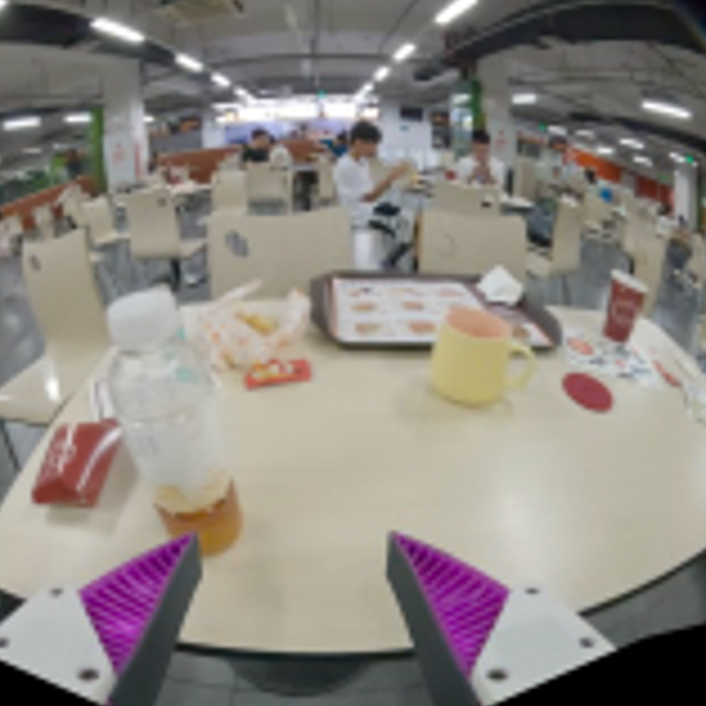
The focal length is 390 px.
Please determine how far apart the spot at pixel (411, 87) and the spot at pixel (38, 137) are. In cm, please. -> 770.0cm
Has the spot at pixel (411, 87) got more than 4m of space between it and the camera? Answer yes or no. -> yes
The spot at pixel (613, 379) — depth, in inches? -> 20.7in
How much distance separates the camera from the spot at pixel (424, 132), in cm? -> 705.0cm
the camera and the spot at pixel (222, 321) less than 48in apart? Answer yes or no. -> yes
